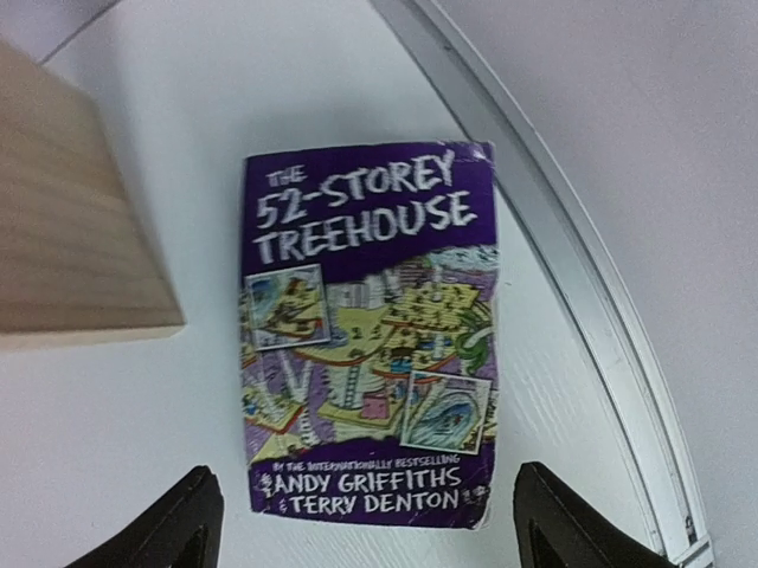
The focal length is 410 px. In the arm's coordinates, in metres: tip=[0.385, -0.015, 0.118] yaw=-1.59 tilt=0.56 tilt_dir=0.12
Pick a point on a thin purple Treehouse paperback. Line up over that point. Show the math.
Thin purple Treehouse paperback: pixel (370, 241)
Going straight down, the gripper lands at: (386, 409)
Offset right in the image ≈ -0.006 m
Offset up in the image ≈ 0.082 m
Image right, in the arm's axes = (cos(yaw), sin(yaw)) = (cos(-1.59), sin(-1.59)) = (-0.019, -1.000)
Image up, in the arm's axes = (-sin(yaw), cos(yaw)) = (1.000, -0.019)
Move = offset right · image right + offset up · image up = -0.006 · (-0.019, -1.000) + 0.082 · (1.000, -0.019) = (0.082, 0.004) m
Goal = tip + move = (0.385, -0.015) + (0.082, 0.004) = (0.467, -0.011) m
Length of the move = √(0.082² + 0.004²) = 0.082 m
Lined up already (within 0.02 m)? 0.082 ≥ 0.02, so no
